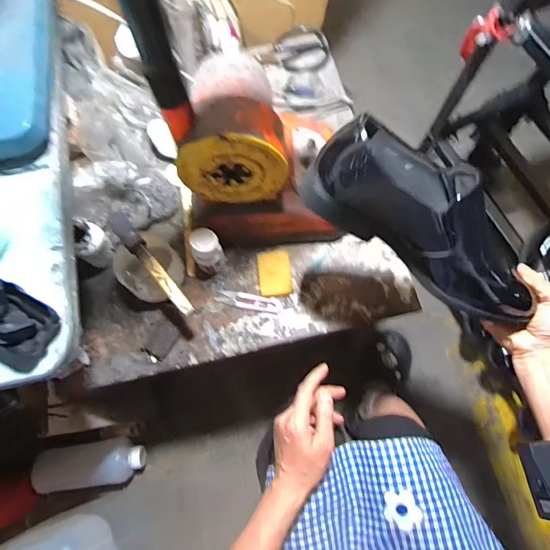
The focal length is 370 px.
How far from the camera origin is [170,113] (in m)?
0.37

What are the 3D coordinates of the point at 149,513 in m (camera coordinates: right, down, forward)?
(-0.277, 0.524, 0.807)

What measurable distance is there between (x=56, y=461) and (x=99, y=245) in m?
0.53

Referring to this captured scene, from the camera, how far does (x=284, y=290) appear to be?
22.04 inches

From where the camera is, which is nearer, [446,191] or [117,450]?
[446,191]

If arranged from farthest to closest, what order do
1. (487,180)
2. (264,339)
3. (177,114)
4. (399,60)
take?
(399,60), (487,180), (264,339), (177,114)

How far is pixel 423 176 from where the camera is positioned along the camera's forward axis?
15.09 inches

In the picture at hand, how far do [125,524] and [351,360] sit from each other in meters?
0.61

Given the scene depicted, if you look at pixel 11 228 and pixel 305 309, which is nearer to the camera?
pixel 11 228

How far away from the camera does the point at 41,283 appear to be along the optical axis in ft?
1.21

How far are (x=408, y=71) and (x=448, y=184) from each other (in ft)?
3.29

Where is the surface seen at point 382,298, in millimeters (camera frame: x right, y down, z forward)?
(164, 35, 559)

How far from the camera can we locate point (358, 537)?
0.42 meters

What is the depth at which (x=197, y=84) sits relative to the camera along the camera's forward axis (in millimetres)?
447

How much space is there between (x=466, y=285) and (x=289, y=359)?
61.7cm

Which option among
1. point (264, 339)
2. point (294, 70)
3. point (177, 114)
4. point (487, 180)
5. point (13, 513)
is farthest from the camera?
point (487, 180)

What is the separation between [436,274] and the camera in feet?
1.31

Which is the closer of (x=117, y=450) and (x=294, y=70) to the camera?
(x=294, y=70)

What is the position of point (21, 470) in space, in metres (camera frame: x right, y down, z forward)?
(-0.527, 0.405, 0.760)

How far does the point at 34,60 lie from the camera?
42.3 cm

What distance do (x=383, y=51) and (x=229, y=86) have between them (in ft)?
3.70

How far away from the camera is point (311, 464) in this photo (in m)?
0.38

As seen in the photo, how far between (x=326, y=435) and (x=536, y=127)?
0.72m
